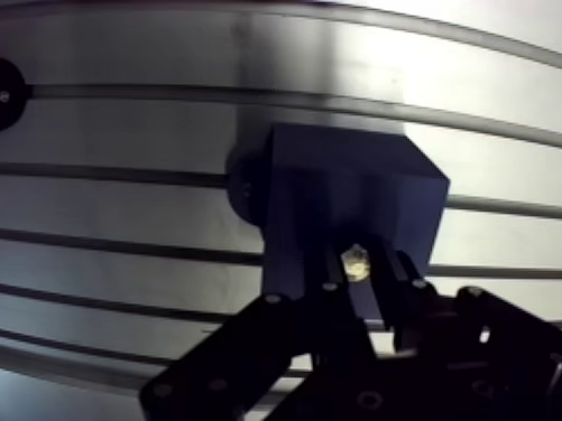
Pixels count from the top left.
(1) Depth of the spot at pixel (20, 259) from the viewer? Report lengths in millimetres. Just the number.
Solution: 267
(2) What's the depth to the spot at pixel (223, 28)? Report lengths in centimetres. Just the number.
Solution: 20.7
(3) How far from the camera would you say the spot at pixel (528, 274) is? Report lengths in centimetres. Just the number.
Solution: 27.9
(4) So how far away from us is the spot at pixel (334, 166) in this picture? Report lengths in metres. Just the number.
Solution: 0.170
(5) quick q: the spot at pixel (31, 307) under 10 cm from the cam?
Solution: No
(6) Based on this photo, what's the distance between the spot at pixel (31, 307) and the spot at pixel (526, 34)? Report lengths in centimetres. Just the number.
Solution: 38.5
